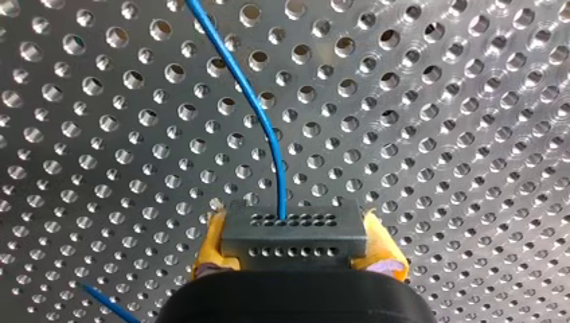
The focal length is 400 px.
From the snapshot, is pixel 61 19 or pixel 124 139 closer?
pixel 61 19

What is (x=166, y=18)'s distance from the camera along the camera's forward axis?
6.97 inches

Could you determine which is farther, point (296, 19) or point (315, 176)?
point (315, 176)

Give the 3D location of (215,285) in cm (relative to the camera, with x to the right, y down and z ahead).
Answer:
(-1.5, 2.3, 8.3)

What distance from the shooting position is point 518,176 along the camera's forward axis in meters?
0.236

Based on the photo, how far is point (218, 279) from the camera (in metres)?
0.084

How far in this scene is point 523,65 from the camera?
0.642 ft

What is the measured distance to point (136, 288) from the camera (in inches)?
10.96

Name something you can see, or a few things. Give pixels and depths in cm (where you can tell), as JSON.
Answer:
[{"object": "perforated table", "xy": [436, 135], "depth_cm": 21.6}, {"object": "grey connector", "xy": [293, 233], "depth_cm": 11.8}, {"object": "blue cable", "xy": [260, 113]}]

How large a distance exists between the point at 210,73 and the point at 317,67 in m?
0.051

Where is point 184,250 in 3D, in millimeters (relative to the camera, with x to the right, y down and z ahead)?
(-65, 50, 259)

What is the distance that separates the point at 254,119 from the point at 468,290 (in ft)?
0.666

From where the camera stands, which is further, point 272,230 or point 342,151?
point 342,151

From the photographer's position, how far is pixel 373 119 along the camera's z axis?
0.209 meters

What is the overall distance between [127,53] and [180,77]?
0.083ft

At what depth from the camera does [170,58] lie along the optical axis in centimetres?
18.7

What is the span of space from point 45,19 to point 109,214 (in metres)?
0.111

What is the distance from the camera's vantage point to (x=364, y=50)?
18.8 centimetres
